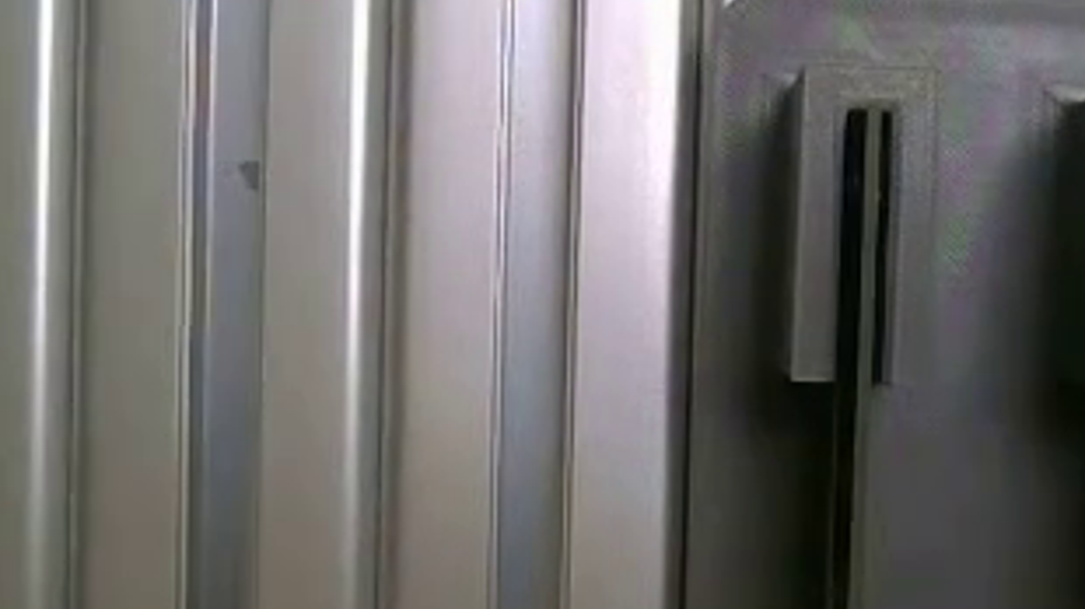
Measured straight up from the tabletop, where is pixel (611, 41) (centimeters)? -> Its height is 0.0 cm.
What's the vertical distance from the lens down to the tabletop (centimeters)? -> It's 18.0 cm up.
